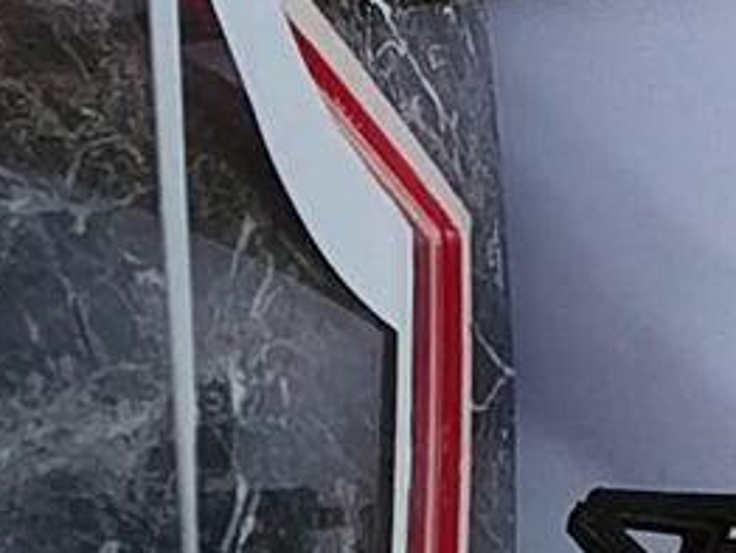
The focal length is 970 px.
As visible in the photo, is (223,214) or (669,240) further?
(669,240)

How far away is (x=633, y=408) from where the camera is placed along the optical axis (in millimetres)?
668

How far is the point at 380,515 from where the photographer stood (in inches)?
14.05

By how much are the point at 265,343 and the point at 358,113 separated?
9.2cm

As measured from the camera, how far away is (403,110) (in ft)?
1.44

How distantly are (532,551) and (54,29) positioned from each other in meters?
0.58

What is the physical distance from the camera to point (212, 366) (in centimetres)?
24.4

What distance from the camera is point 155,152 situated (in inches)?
8.45

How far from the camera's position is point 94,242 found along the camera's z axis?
0.657 ft

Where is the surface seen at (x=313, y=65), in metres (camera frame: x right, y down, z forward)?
(-0.016, -0.065, 0.294)

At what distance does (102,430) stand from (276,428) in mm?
86

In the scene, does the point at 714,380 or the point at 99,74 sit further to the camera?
the point at 714,380

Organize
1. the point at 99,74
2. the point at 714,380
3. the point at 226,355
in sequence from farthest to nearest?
the point at 714,380, the point at 226,355, the point at 99,74

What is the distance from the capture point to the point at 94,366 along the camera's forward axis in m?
0.20

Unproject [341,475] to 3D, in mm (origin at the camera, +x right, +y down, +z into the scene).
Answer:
(-9, 67, 322)

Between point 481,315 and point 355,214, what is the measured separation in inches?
8.87

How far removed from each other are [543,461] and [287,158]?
0.46m

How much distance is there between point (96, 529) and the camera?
0.625 ft

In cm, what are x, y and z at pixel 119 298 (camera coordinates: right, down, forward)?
(-5.5, 0.5, 20.8)

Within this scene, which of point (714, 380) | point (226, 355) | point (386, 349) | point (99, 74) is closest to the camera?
point (99, 74)

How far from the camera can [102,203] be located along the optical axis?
20.5 cm

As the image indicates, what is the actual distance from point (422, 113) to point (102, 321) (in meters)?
0.29
